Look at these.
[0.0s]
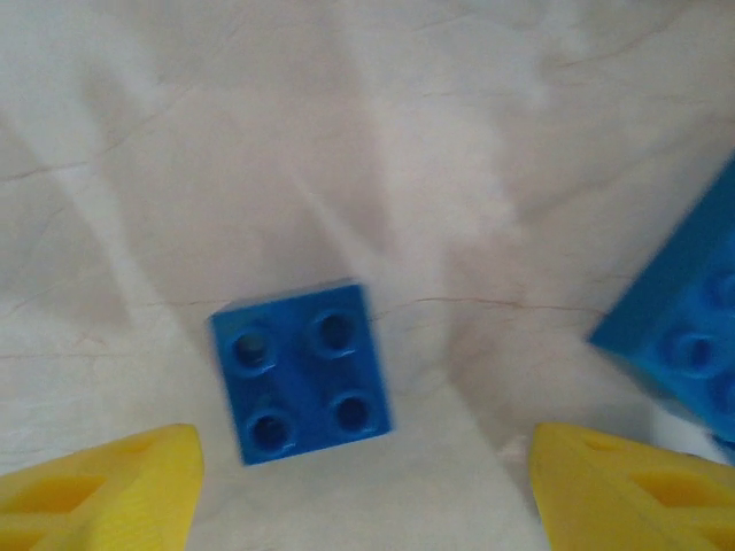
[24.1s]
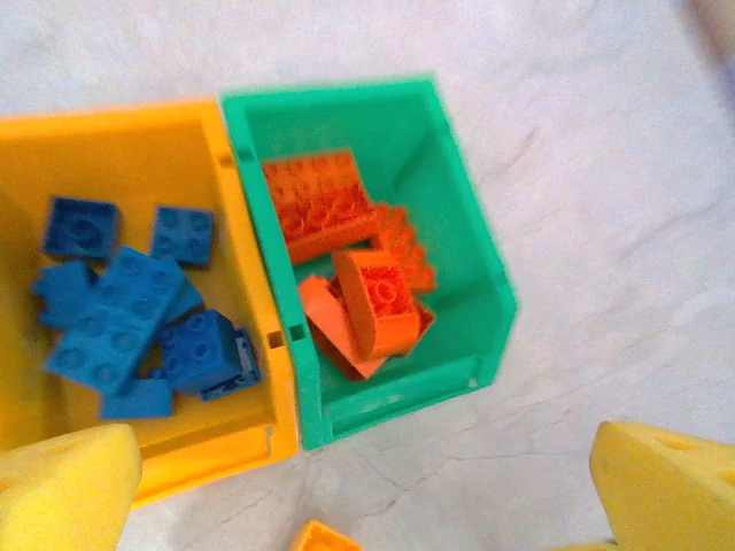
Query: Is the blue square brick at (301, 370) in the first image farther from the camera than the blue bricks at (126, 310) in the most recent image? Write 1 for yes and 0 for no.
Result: 0
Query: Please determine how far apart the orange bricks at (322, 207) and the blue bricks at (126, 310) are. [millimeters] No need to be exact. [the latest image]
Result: 121
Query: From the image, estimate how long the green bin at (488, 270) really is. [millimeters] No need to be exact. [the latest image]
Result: 182
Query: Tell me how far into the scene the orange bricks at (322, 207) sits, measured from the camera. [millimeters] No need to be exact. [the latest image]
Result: 271
